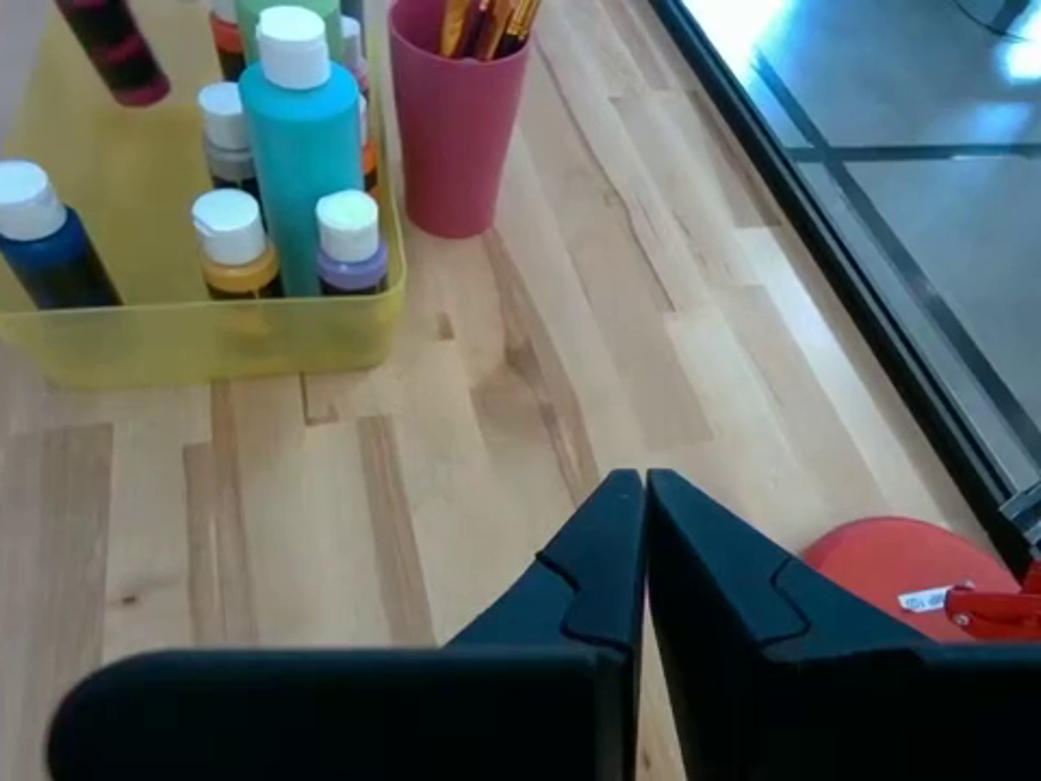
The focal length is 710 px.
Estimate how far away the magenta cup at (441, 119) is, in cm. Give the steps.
True span ≈ 6.4 cm
Edges: (400, 119), (515, 119)
Apparent span = 515 - 400 = 115 px
Distance from the camera = focal length · true span / apparent span = 710 · 6.4 / 115 = 39.5 cm
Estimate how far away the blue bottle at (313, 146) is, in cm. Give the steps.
True span ≈ 4.5 cm
Edges: (258, 158), (360, 137)
Apparent span = √((360 - 258)² + (158 - 137)²) = 104 px
Distance from the camera = focal length · true span / apparent span = 710 · 4.5 / 104 = 30.7 cm
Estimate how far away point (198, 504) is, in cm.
33.0
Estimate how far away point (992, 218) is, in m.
2.128
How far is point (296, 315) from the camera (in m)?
0.332
